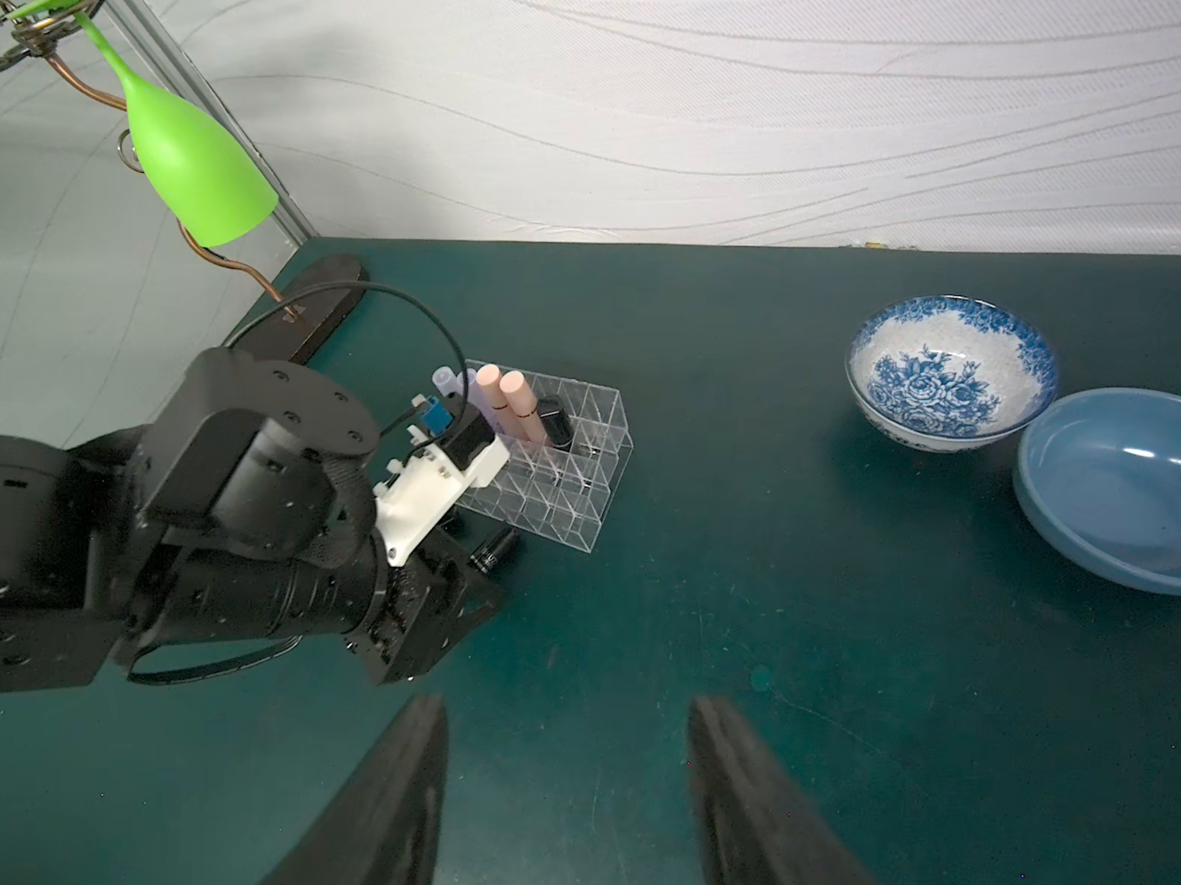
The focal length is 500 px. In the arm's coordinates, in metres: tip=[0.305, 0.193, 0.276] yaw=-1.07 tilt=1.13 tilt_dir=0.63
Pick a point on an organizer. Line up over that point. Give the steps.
Organizer: at (552, 491)
Going straight down, the gripper lands at: (675, 812)
Gap right in the image: about -0.074 m
Gap up in the image: about 0.209 m
Image right, in the arm's axes = (cos(yaw), sin(yaw)) = (cos(-1.07), sin(-1.07)) = (0.480, -0.877)
Image up, in the arm's axes = (-sin(yaw), cos(yaw)) = (0.877, 0.480)
Move = gap right * image right + gap up * image up = -0.074 * (0.480, -0.877) + 0.209 * (0.877, 0.480) = (0.148, 0.165) m
Target = tip + move = (0.305, 0.193) + (0.148, 0.165) = (0.453, 0.358) m
Length of the move = sqrt(0.148^2 + 0.165^2) = 0.222 m
Already lined up (within 0.02 m)? 0.222 >= 0.02, so no
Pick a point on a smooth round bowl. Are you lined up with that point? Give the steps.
Smooth round bowl: at (1136, 472)
Going straight down, the gripper lands at: (675, 812)
Gap right in the image: about 0.304 m
Gap up in the image: about 0.159 m
Image right, in the arm's axes = (cos(yaw), sin(yaw)) = (cos(-1.07), sin(-1.07)) = (0.480, -0.877)
Image up, in the arm's axes = (-sin(yaw), cos(yaw)) = (0.877, 0.480)
Move = gap right * image right + gap up * image up = 0.304 * (0.480, -0.877) + 0.159 * (0.877, 0.480) = (0.285, -0.190) m
Target = tip + move = (0.305, 0.193) + (0.285, -0.190) = (0.590, 0.003) m
Length of the move = sqrt(0.285^2 + (-0.190)^2) = 0.343 m
Lined up (within 0.02 m)? 0.343 >= 0.02, so no
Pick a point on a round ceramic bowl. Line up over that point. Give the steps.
Round ceramic bowl: at (952, 369)
Going straight down, the gripper lands at: (675, 812)
Gap right in the image: about 0.231 m
Gap up in the image: about 0.243 m
Image right, in the arm's axes = (cos(yaw), sin(yaw)) = (cos(-1.07), sin(-1.07)) = (0.480, -0.877)
Image up, in the arm's axes = (-sin(yaw), cos(yaw)) = (0.877, 0.480)
Move = gap right * image right + gap up * image up = 0.231 * (0.480, -0.877) + 0.243 * (0.877, 0.480) = (0.324, -0.086) m
Target = tip + move = (0.305, 0.193) + (0.324, -0.086) = (0.629, 0.107) m
Length of the move = sqrt(0.324^2 + (-0.086)^2) = 0.335 m
Already lined up (within 0.02 m)? 0.335 >= 0.02, so no
